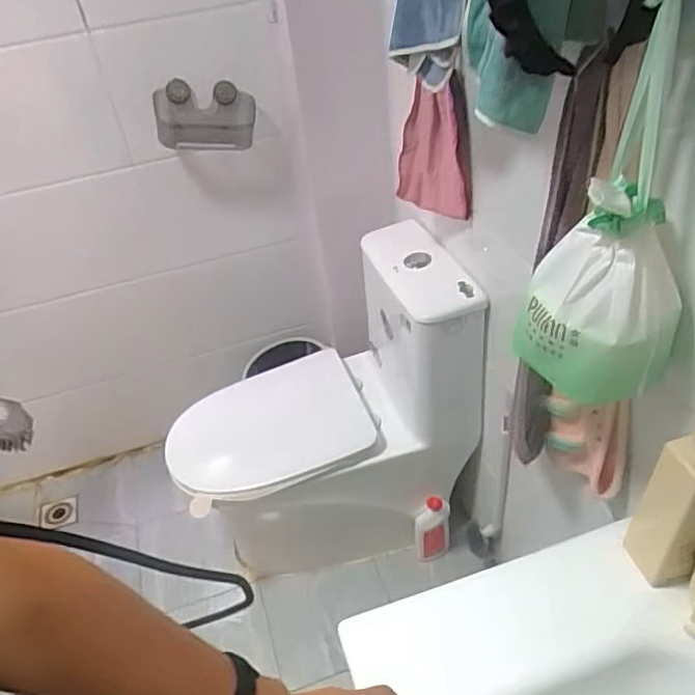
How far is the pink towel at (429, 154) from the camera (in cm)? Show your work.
Opposite edges: (454, 71), (453, 219)
Actual size ~ 26.3 cm
Size in pixels = sqrt((454 - 453)**2 + (219 - 71)**2) = 148 px
Focal length ~ 630 px
Distance from the camera = focal length * actual size / size in pixels = 630 * 26.3 / 148 = 112.0 cm
